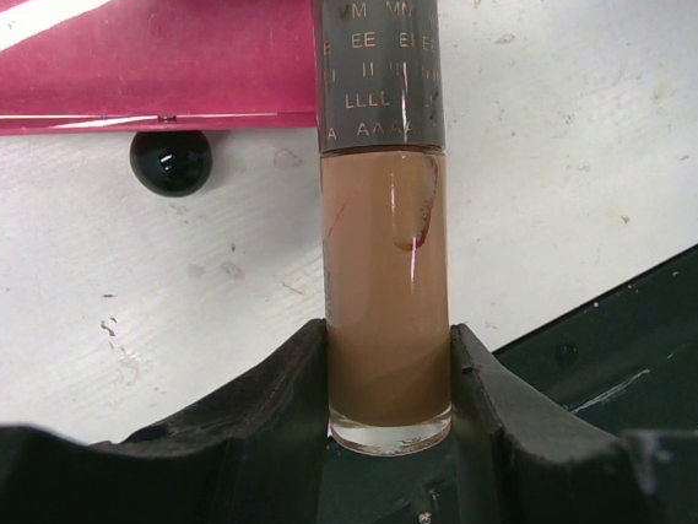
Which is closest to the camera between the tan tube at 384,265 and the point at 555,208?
the tan tube at 384,265
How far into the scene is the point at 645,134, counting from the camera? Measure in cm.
28.2 cm
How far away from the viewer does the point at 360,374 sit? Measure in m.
0.123 m
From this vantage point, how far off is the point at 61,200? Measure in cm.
24.3 cm
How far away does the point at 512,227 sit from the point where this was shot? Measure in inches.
11.1 in
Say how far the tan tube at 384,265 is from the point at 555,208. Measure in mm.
199 mm
